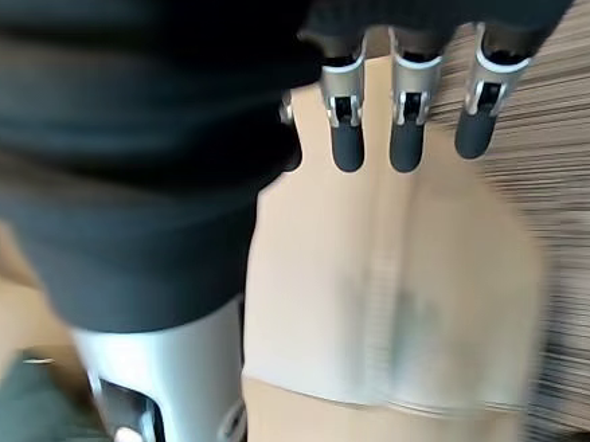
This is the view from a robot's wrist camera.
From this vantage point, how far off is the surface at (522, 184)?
From the viewpoint of this photo, the surface at (522, 184) is 654 mm away.
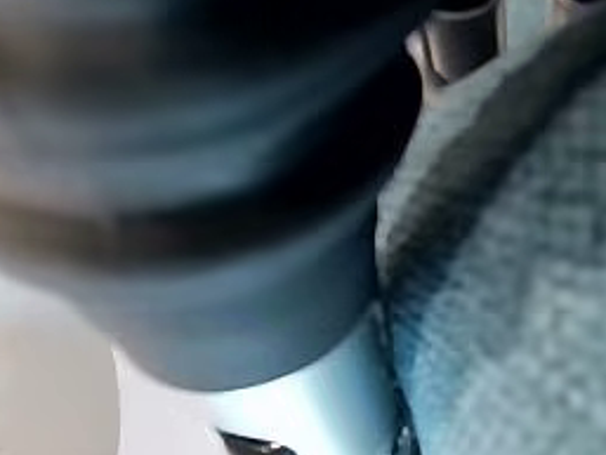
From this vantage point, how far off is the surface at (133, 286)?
From the viewpoint of this photo, the surface at (133, 286) is 81 mm away.
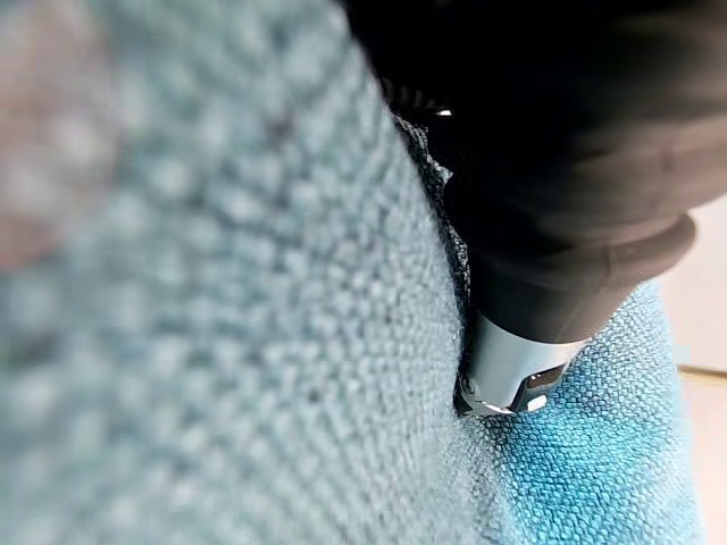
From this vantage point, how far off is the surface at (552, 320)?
From the viewpoint of this photo, the surface at (552, 320) is 72 mm away.
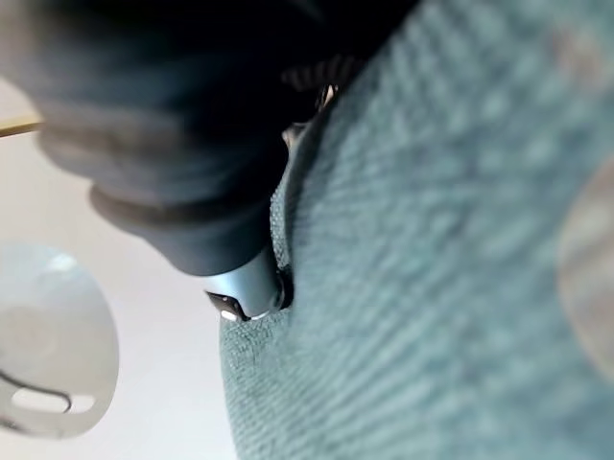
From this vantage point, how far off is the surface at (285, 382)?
From the viewpoint of this photo, the surface at (285, 382) is 73 mm away.
